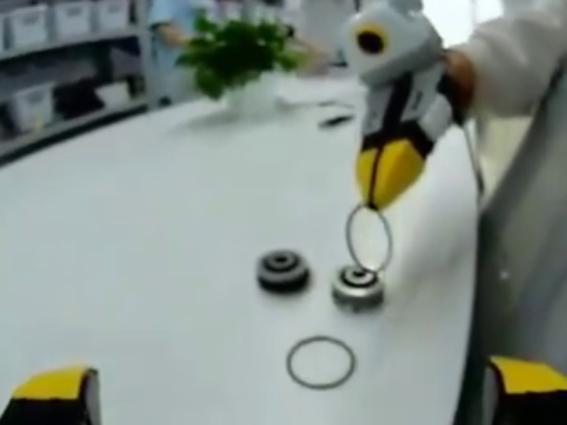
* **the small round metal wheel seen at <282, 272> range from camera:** 11.0 inches.
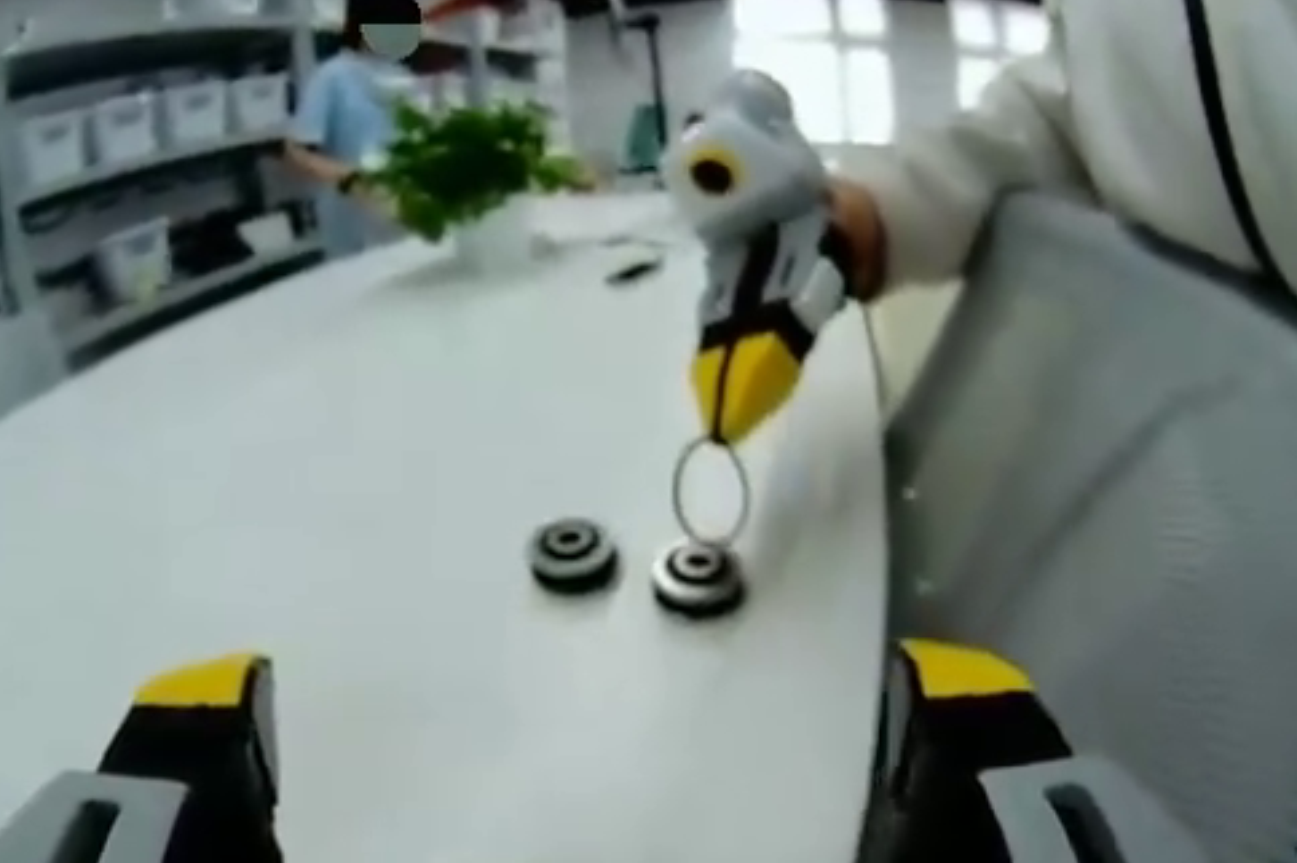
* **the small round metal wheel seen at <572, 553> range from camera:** 10.4 inches.
